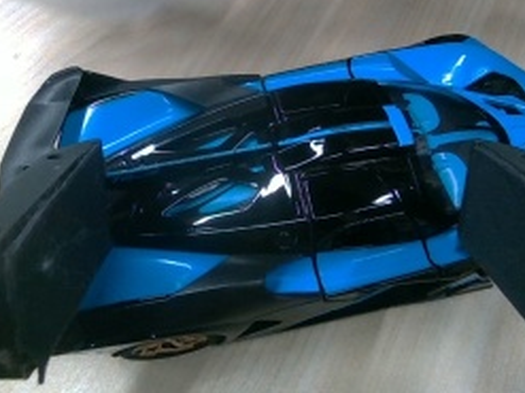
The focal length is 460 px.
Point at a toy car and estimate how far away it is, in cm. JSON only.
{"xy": [285, 175], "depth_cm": 9.2}
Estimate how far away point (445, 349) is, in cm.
11.1
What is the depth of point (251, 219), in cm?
8.9
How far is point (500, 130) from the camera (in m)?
0.103
